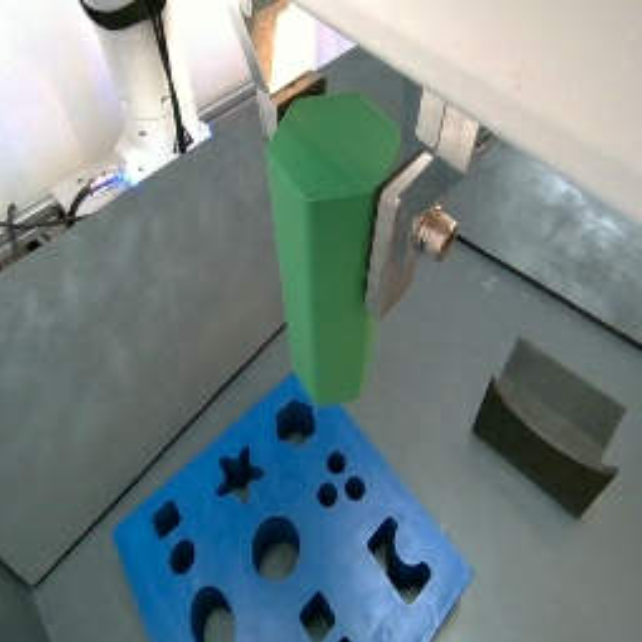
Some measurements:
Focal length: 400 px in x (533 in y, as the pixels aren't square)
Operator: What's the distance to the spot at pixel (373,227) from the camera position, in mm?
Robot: 119 millimetres.
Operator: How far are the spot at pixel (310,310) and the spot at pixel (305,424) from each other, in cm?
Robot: 31.6 centimetres.
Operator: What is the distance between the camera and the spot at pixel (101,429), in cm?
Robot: 40.6 centimetres.
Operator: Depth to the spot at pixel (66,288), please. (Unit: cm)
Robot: 38.9 centimetres.
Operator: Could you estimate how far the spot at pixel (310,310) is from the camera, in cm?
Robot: 14.1 centimetres.
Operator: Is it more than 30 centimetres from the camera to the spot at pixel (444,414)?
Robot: Yes.
